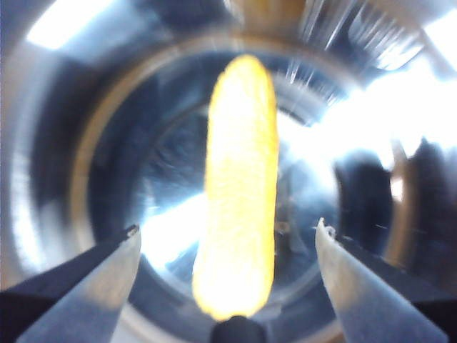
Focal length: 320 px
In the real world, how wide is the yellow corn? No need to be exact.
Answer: 39 millimeters
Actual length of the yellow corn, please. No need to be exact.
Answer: 138 millimeters
